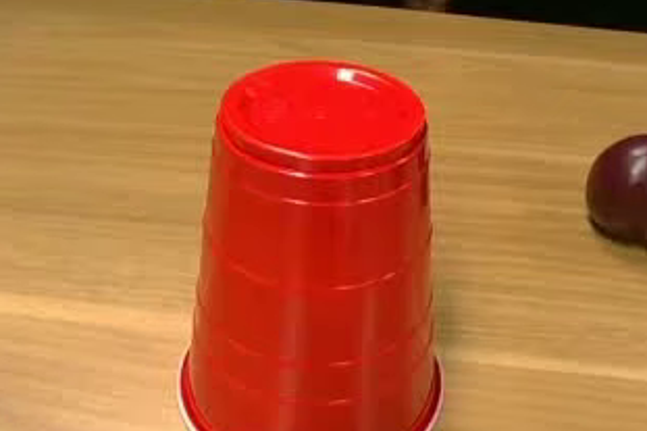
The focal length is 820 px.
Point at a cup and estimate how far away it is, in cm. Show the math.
Pixel: (311, 379)
Opposite edges: (200, 272), (429, 272)
Size in pixels = 429 − 200 = 229 px
Real size ≈ 7.0 cm
Distance from the camera = focal length × real size / size in pixels = 820 × 7.0 / 229 = 25.1 cm
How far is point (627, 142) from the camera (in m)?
0.373
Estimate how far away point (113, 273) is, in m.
0.341
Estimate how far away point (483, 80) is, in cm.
52.2
